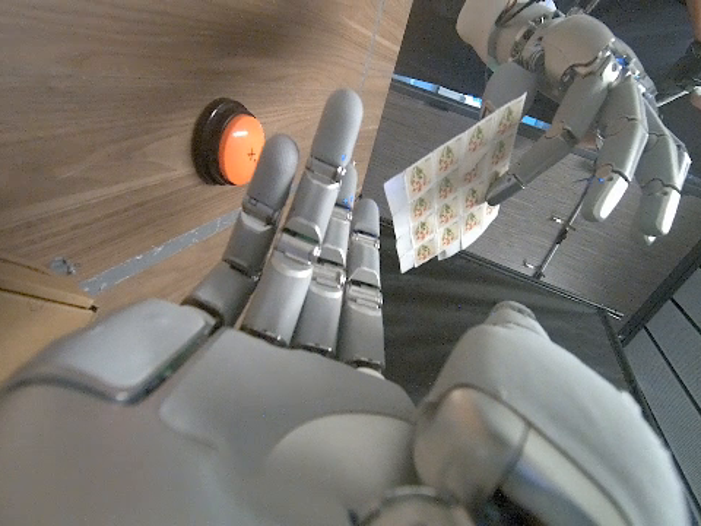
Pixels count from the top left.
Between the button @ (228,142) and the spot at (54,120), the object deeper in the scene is the button @ (228,142).
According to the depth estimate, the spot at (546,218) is 90.8 inches from the camera.
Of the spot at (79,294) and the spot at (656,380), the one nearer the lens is the spot at (79,294).
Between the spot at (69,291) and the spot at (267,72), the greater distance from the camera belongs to the spot at (267,72).
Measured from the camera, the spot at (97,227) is 10.7 inches away.
